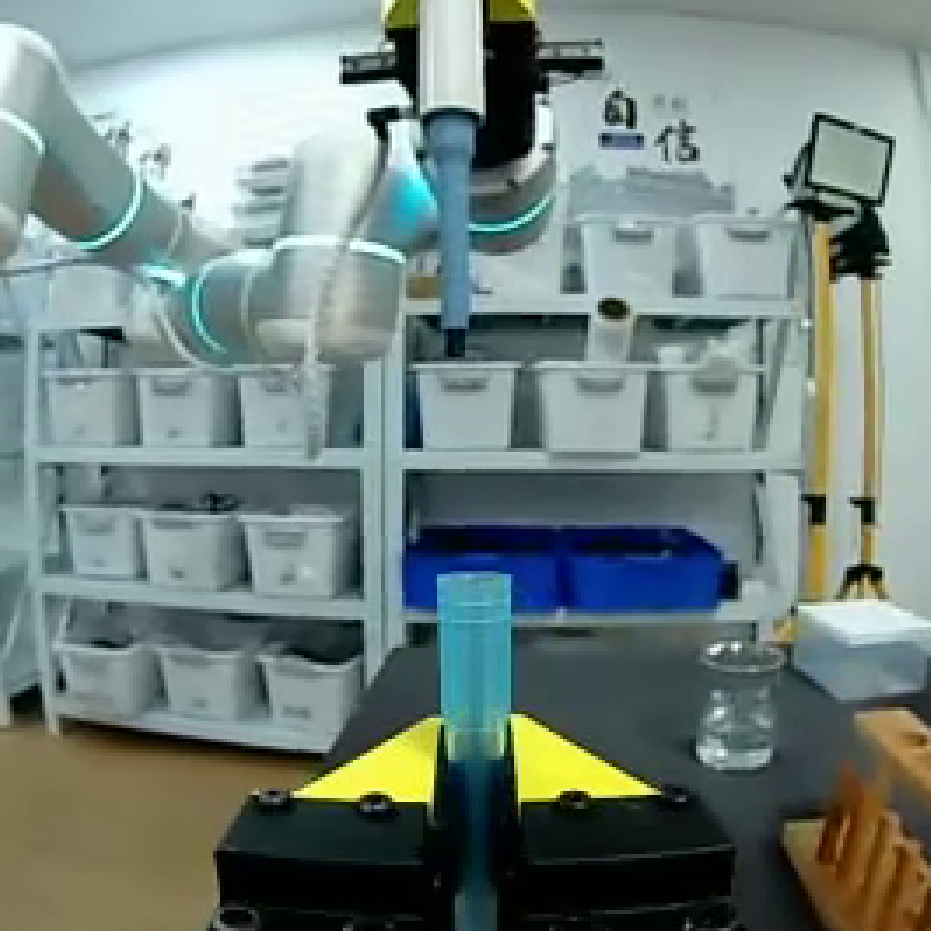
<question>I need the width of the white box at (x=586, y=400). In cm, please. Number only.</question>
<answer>27.0</answer>
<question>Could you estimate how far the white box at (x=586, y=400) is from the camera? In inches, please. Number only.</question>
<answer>73.2</answer>
